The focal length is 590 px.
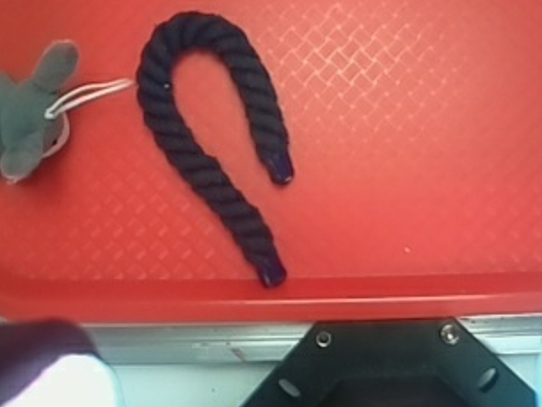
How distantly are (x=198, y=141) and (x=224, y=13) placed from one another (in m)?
0.07

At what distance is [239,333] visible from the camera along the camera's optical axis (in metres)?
0.30

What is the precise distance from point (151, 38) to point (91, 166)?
7.2cm

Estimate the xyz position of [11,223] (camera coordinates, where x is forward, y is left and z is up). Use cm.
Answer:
(31.0, 13.2, -1.0)

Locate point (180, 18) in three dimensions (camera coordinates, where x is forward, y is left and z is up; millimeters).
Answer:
(297, 47, 93)

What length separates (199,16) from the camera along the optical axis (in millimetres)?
295

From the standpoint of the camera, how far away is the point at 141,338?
30.6cm

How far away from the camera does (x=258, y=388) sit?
11.44 inches

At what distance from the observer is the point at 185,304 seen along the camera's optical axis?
0.958ft

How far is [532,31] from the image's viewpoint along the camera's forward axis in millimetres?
282

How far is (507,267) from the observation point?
0.28m

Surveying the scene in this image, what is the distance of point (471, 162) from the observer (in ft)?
0.94

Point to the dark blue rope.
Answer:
(182, 144)

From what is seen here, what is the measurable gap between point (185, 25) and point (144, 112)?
0.160 ft

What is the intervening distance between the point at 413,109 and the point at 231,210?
104 millimetres
